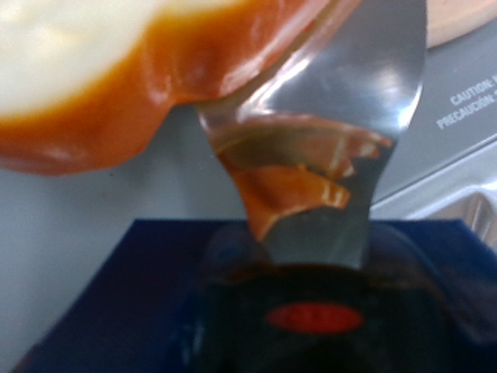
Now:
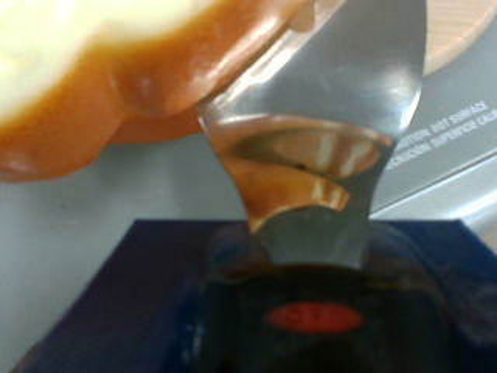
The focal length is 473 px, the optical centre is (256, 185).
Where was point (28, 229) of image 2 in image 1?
[79, 198]
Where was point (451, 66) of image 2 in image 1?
out of view
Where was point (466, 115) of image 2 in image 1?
out of view
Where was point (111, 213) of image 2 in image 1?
[163, 179]
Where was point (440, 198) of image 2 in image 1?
out of view
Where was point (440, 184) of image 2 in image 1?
out of view
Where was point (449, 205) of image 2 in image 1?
out of view
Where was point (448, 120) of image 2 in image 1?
out of view
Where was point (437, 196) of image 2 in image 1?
out of view
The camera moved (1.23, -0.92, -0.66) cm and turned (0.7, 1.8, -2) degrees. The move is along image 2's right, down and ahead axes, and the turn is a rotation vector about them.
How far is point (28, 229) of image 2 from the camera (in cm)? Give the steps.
Match in image 1: (79, 198)
Lens distortion: small
Corrected for the turn = (79, 198) rotated by (-0.7, -1.8, 2) degrees = (61, 197)
Disparity in x = 61 - 28 = 33 px
Pixels from centre = 61 - 256 = -195 px
Depth = (focal length * move right - pixels from centre * move ahead) / disparity = (473 * 1.23 - (-195) * (-0.66)) / 33 = (581.79 - 128.7) / 33 = 453.09 / 33 = 13.7 cm
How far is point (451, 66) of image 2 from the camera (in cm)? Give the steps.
Match in image 1: out of view, so can't triangulate
Estimated depth ~ 15.6 cm
